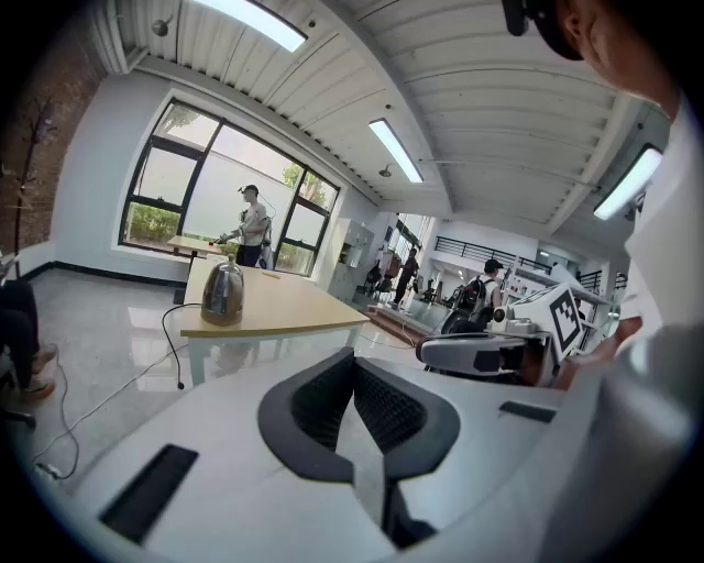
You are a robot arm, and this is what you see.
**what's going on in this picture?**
it's a wide fisheye view from a gripper in a bright indoor workspace, with a kettle on a table ahead and people standing around in the background.

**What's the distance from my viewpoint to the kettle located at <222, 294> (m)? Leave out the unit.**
0.47

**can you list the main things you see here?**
there's a black gripper, a metal kettle, a wooden-topped table, big windows, ceiling lights, some cables and several people.

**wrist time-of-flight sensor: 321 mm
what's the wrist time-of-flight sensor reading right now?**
it reads 321 mm

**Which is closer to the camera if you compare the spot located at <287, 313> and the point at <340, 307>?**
spot located at <287, 313>

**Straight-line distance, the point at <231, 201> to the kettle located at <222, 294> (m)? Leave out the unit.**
2.58

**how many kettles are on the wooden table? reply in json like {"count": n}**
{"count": 1}

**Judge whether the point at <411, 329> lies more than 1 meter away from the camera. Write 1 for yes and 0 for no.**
1

